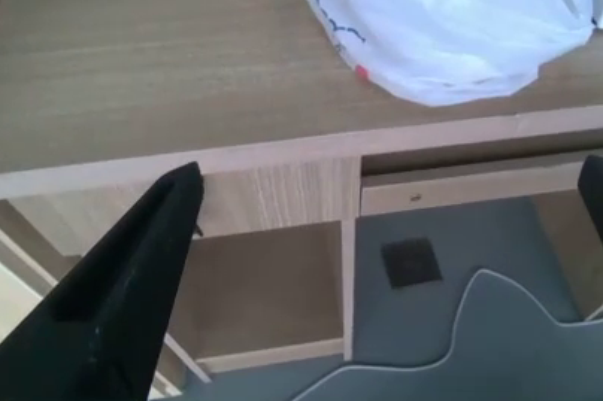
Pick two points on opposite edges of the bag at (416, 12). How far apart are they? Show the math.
Actual size ≈ 22.2 cm
Endpoints: (315, 12), (591, 12)
Apparent size = 591 - 315 = 276 px
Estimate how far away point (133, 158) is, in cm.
35.4
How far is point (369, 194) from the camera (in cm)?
46.4
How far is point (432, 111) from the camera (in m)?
0.379
